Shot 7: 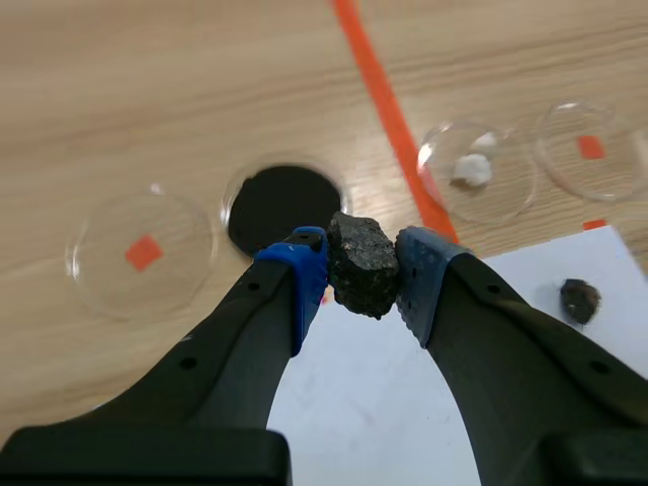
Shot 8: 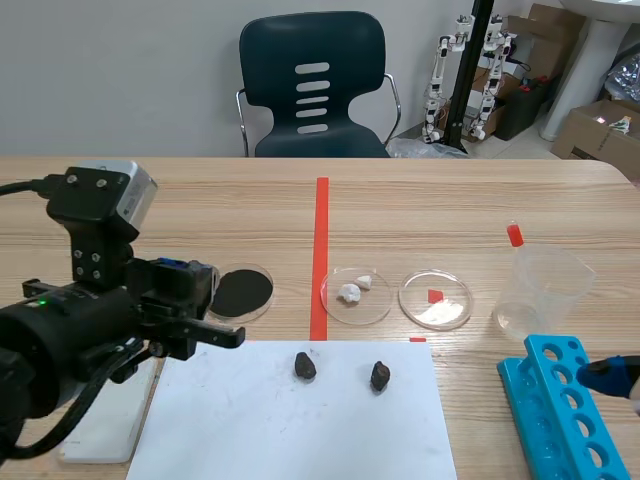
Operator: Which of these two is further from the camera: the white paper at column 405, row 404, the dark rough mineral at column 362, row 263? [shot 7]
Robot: white paper
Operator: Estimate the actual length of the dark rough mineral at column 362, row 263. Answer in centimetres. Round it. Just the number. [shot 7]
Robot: 4
